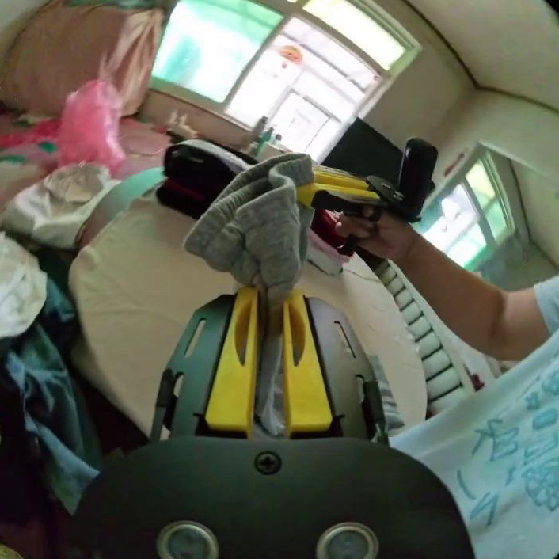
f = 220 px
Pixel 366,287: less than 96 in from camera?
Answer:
Yes.
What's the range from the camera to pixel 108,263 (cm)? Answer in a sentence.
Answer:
In this image, the depth of pixel 108,263 is roughly 45.0 cm.
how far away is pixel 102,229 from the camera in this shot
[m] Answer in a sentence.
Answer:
The z-distance from the camera to pixel 102,229 is 0.501 m.
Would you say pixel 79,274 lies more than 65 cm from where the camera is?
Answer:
No.
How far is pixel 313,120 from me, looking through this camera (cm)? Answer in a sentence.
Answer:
Pixel 313,120 appears at a camera distance of 219.0 cm.
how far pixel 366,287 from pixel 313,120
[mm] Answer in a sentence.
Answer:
The distance separating pixel 366,287 and pixel 313,120 is roughly 2077 mm.
